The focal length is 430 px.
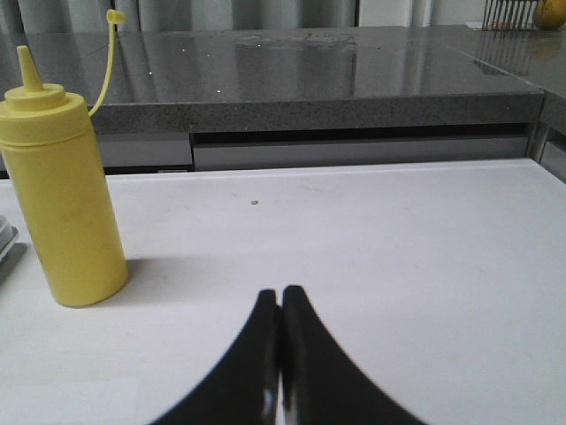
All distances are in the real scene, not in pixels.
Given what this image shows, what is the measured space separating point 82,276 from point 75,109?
0.13 metres

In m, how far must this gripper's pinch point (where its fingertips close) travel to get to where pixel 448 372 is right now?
0.23

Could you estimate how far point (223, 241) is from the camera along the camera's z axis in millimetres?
447

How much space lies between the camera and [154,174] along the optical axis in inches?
23.06

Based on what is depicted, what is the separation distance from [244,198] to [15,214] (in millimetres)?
259

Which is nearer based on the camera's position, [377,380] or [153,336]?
[377,380]

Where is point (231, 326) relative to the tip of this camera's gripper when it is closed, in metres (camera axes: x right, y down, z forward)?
(-0.042, 0.065, 0.226)

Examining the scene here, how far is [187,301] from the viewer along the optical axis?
1.209ft

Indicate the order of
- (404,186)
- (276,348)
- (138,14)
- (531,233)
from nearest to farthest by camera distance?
(276,348) → (531,233) → (404,186) → (138,14)

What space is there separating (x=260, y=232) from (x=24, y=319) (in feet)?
0.73

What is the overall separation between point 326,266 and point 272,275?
0.169 feet

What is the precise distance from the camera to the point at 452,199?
0.51 metres

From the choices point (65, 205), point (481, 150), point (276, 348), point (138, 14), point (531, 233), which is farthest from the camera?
point (138, 14)

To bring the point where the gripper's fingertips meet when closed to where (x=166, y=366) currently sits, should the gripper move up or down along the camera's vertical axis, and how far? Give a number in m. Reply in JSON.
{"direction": "down", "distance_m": 0.084}

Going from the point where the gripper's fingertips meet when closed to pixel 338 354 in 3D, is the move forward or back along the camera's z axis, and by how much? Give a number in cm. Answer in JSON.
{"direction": "back", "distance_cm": 3.5}

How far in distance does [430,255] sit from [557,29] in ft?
2.80

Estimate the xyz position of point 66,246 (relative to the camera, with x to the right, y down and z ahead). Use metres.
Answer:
(-0.162, 0.034, 0.333)

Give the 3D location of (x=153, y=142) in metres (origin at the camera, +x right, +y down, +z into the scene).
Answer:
(-0.167, -0.078, 0.576)

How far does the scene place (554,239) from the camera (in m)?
0.44

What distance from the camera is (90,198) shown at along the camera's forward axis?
1.070 feet

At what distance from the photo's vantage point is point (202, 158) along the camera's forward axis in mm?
592

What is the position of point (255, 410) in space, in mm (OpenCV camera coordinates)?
(-4, 30, 63)

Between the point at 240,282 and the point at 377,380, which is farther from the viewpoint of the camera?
the point at 240,282

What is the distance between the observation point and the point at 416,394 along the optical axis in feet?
0.94

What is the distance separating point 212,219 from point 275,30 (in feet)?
2.31

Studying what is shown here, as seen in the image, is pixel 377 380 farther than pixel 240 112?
No

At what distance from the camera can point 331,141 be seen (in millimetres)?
601
